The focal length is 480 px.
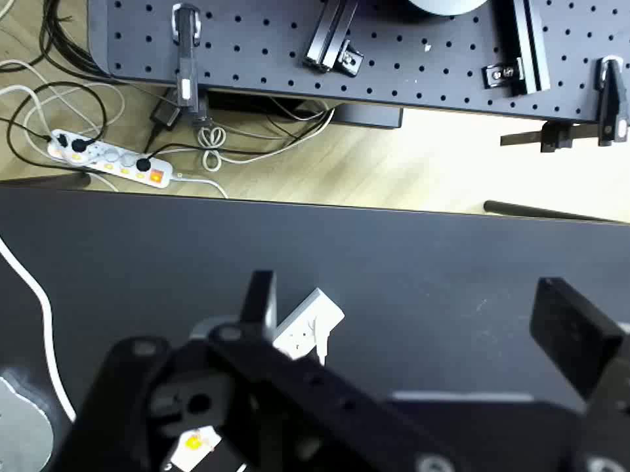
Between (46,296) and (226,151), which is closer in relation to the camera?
(46,296)

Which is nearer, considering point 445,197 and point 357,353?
point 357,353

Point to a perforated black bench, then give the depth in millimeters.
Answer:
[405,73], 654 millimeters

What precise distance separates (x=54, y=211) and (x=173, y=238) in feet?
0.520

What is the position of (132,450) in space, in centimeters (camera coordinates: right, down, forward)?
(-3.0, 3.6, 8.0)

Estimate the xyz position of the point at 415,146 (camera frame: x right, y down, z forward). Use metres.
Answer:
(0.317, -0.284, 1.527)

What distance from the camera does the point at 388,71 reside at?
650 millimetres

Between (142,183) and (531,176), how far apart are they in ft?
4.028

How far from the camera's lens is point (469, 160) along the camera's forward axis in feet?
5.123

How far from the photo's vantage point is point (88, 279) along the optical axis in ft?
2.194

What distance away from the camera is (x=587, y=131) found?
2.450 ft

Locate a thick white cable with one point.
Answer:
(25, 275)

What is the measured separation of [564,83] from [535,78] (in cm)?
6.0

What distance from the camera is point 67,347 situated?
0.679 metres

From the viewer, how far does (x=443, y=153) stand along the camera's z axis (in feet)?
5.068

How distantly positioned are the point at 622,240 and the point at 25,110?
1.429m

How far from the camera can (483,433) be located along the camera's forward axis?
0.087 metres

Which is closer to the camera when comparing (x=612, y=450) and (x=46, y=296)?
(x=612, y=450)

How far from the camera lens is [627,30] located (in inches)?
27.24
